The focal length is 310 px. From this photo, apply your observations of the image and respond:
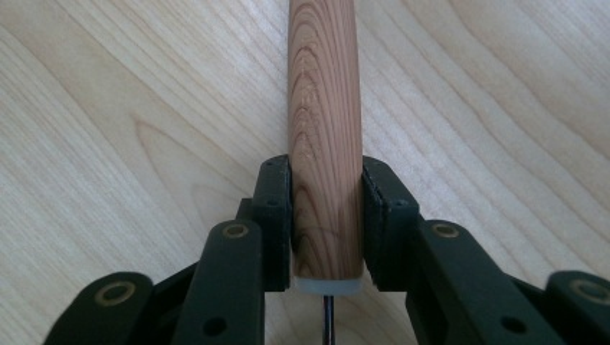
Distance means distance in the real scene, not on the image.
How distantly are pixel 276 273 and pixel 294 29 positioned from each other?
67mm

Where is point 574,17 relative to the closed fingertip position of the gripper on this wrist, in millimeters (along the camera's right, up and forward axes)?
(89, 63, 1)

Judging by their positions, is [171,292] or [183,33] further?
[183,33]

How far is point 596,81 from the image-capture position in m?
0.112

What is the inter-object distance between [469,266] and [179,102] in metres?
0.102

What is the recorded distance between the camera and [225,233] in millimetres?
69

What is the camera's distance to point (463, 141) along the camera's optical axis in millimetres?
112

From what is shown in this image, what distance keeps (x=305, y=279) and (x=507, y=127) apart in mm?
90

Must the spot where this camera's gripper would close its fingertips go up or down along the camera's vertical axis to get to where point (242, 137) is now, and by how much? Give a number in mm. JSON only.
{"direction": "up", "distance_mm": 19}

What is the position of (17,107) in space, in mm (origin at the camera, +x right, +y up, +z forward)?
(-102, 23, 111)

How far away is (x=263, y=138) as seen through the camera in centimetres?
11.1

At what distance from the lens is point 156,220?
0.110 metres

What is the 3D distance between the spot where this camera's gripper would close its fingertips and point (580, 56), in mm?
103

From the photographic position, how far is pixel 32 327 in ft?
0.360

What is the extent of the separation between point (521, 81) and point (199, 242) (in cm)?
13.0

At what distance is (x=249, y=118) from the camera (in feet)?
0.365

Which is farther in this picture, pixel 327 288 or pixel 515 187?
pixel 515 187

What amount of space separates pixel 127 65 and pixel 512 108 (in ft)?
0.458

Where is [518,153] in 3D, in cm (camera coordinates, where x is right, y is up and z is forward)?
(7.7, 0.7, 11.2)

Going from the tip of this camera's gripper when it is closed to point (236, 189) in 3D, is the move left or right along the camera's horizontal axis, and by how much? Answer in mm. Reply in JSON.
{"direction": "left", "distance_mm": 33}

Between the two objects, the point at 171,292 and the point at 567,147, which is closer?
the point at 171,292

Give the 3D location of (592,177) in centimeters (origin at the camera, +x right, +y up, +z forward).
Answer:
(10.4, -0.2, 11.2)

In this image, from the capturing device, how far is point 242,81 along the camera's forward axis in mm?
111

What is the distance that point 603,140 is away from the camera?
11.2 centimetres

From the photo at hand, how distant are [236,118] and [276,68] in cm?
2.3
